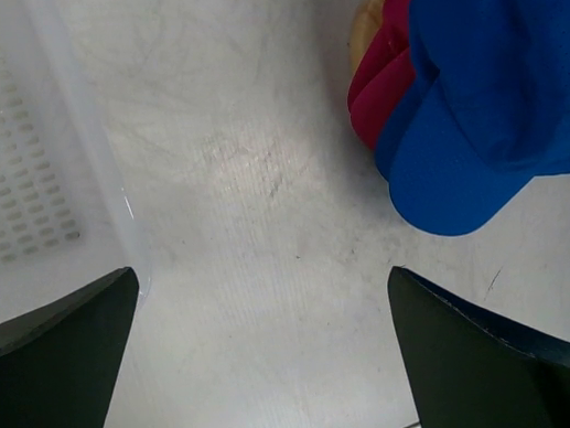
(1) What is the distance between the camera and the point at (x=150, y=128) in metres? Tell me briefly.
Solution: 0.339 m from the camera.
(2) Please tell me the depth of the point at (x=566, y=72) as seen from the camera. [metres] Tell me briefly.
Solution: The depth is 0.206 m.
(3) Can you measure the point at (x=150, y=128) to the point at (x=474, y=205) in metres? Tell me briefly.
Solution: 0.265 m
